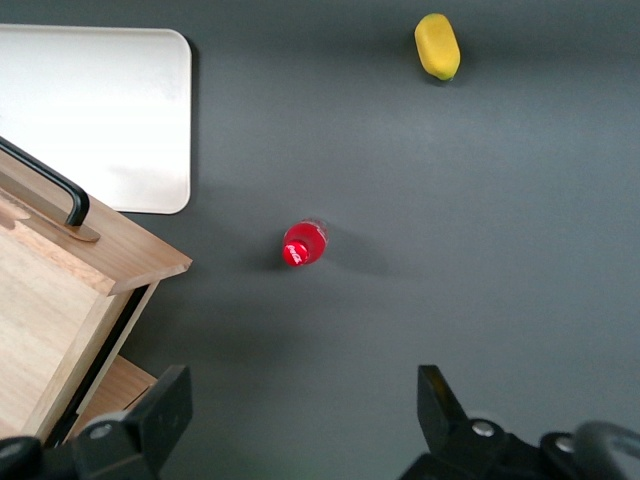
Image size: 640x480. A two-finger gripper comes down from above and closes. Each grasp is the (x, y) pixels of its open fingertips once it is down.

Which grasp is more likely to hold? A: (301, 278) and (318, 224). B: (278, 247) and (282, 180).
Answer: A

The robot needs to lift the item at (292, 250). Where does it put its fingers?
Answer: [[280, 225], [330, 269]]

